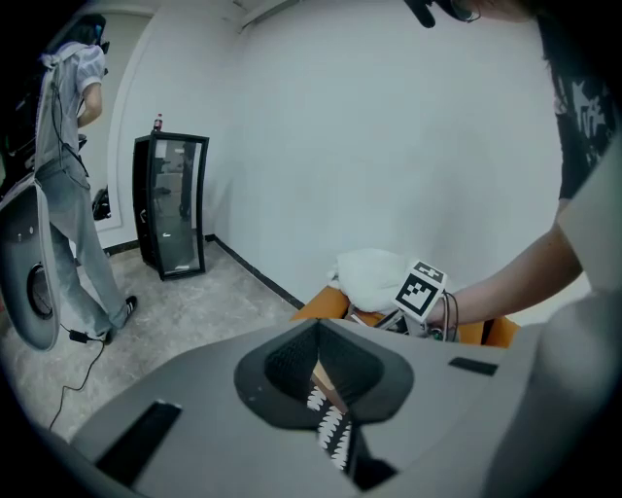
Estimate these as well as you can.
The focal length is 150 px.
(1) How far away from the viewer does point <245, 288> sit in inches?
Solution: Somewhere near 43.3 in.
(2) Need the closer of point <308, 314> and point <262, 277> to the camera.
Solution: Closer: point <308, 314>
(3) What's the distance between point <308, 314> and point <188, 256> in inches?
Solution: The distance is about 44.8 in.
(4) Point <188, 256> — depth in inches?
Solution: Roughly 37.7 in from the viewpoint.
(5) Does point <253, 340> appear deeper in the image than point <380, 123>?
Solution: no
